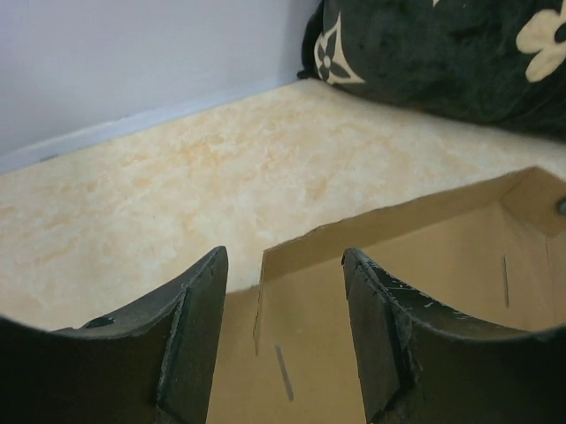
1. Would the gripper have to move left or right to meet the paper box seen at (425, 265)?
right
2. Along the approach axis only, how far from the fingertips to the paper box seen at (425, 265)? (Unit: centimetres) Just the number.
9.5
